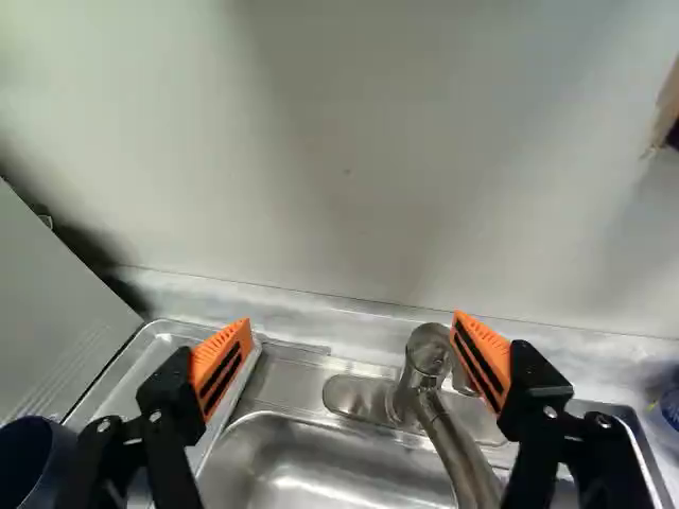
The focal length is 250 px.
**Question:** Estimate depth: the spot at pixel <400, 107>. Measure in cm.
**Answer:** 20.6

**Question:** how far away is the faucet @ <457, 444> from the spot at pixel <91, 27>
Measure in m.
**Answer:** 0.457

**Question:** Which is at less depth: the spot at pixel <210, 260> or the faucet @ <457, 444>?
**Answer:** faucet @ <457, 444>

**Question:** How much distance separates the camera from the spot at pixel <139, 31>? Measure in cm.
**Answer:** 20.2

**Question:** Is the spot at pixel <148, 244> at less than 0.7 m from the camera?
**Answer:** Yes.

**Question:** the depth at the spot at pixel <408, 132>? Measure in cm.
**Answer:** 21.8

